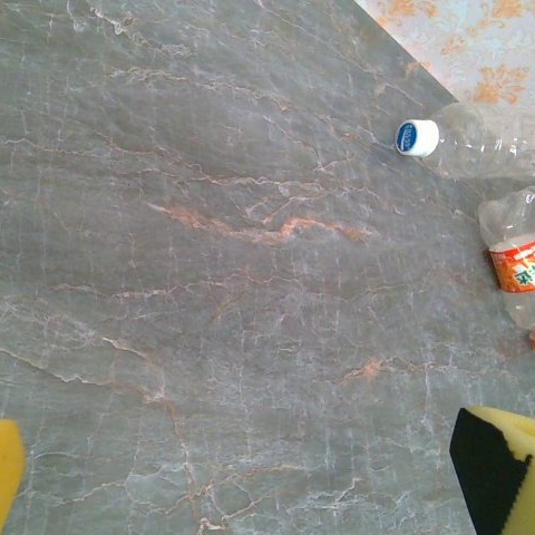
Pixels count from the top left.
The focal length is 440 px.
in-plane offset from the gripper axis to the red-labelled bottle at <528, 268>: right 0.26 m, down 0.09 m
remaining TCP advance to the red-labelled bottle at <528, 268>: 0.28 m
